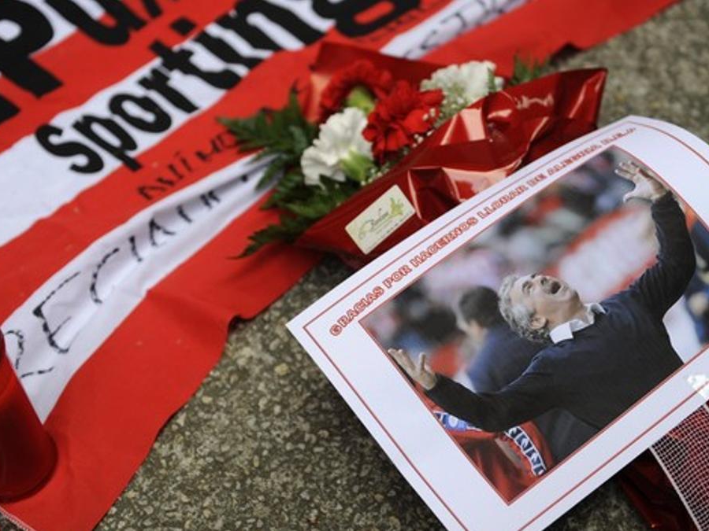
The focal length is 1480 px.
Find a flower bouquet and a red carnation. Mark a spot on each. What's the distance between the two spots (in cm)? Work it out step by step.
Flower bouquet: pixel (401, 142), depth ~ 100.0 cm
Red carnation: pixel (401, 118), depth ~ 100.3 cm
Gap in the image plane ~ 1.7 cm
Depth gap = 100.3 - 100.0 = 0.3 cm
Distance = sqrt(gap in the image plane**2 + depth gap**2) = sqrt(1.7**2 + 0.3**2) = 1.7 cm
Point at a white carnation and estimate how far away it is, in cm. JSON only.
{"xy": [335, 146], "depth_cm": 101.4}
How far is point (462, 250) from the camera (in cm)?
91.6
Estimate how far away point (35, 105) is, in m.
1.092
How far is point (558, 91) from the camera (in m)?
1.003
